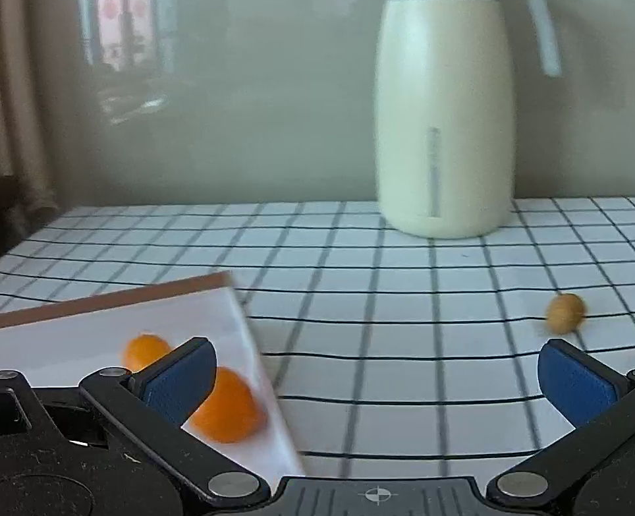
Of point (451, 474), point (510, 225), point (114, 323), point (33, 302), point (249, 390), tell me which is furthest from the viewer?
point (510, 225)

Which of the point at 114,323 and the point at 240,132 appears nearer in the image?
the point at 114,323

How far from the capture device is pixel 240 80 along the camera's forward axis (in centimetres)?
54.4

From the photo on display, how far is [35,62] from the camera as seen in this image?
1.901 feet

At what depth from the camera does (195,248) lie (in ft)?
1.537

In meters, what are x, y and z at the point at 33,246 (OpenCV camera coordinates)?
(-0.333, -0.008, 0.507)

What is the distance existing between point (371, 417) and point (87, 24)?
59.1 centimetres

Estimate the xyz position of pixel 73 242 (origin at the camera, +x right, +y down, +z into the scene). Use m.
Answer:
(-0.277, -0.014, 0.509)

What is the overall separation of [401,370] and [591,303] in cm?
15.3

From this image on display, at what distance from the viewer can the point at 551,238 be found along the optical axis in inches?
16.30

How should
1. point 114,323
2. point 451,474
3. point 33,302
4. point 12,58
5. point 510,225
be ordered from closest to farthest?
point 451,474, point 114,323, point 33,302, point 510,225, point 12,58

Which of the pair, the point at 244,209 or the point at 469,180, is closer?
the point at 469,180

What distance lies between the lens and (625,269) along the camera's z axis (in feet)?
1.136

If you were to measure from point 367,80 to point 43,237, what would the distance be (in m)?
0.424

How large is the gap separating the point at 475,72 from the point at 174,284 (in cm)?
28.7

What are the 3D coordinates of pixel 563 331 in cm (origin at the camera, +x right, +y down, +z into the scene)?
(15.5, 4.9, 28.4)

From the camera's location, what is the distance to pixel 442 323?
321 mm

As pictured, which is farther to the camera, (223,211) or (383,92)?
(223,211)

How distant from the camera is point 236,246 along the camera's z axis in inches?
18.26

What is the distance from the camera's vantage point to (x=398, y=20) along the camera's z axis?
0.380 meters

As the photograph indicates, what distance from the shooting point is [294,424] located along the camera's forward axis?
0.252m

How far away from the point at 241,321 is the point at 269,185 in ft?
1.105

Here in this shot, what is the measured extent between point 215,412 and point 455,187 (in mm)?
280
